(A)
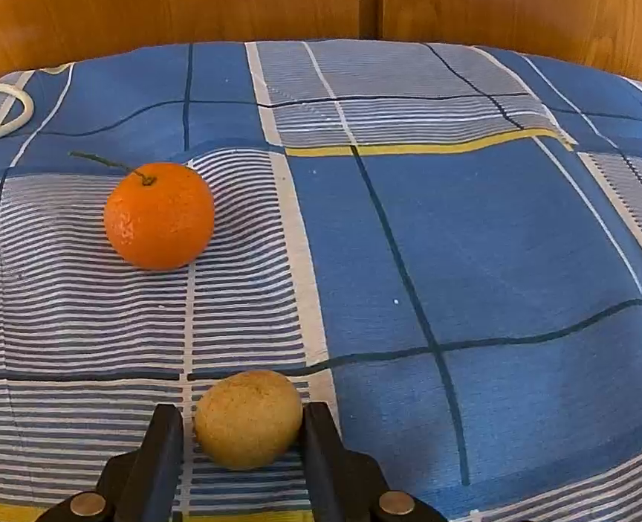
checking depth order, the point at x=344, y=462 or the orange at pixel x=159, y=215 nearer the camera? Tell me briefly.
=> The nearer one is the point at x=344, y=462.
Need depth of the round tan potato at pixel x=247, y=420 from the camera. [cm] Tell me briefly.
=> I'd say 10.4 cm.
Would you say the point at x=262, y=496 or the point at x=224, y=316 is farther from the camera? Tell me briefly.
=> The point at x=224, y=316.
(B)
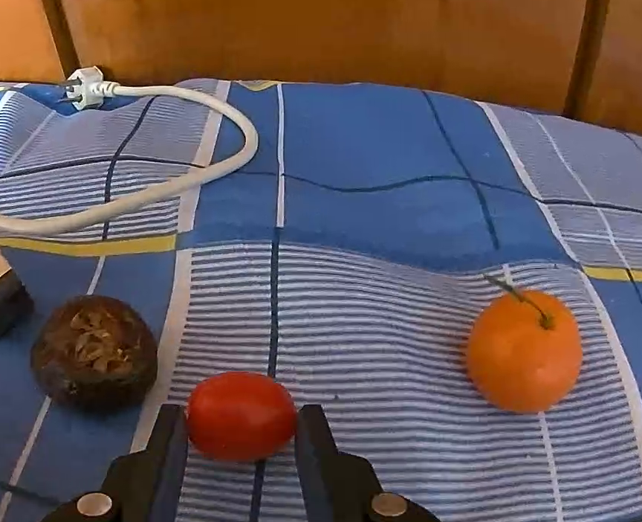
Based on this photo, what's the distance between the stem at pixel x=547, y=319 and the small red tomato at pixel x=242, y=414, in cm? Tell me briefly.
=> About 9.4 cm, straight-line.
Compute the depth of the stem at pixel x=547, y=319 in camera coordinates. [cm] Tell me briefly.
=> Somewhere near 12.7 cm.
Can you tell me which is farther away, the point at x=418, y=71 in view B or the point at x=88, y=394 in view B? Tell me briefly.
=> My answer is the point at x=418, y=71 in view B.
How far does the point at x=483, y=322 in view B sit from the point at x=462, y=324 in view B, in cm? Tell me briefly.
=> Best guess: 2.2 cm.
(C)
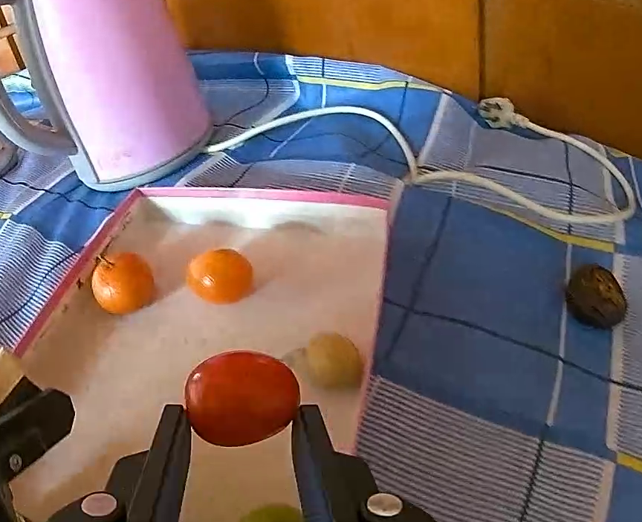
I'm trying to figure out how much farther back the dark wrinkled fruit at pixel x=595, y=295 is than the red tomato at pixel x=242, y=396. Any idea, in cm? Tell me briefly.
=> I'd say 12.9 cm.
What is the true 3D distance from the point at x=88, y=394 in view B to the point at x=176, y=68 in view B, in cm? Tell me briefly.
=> That's roughly 25.2 cm.
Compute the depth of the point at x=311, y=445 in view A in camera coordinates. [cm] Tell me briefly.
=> It's roughly 10.2 cm from the lens.
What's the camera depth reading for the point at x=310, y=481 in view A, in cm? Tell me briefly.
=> About 9.9 cm from the camera.
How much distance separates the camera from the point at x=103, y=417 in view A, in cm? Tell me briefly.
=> It's about 11.7 cm away.
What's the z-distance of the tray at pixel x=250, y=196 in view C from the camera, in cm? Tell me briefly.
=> Somewhere near 30.7 cm.
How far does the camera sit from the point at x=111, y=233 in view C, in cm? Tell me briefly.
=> Around 29.4 cm.
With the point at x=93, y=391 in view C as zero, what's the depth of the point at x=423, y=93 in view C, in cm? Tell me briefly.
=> by 19.9 cm
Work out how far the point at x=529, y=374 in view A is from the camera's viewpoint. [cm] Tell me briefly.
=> The depth is 13.1 cm.
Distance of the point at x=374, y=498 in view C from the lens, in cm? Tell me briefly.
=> 7.8 cm.
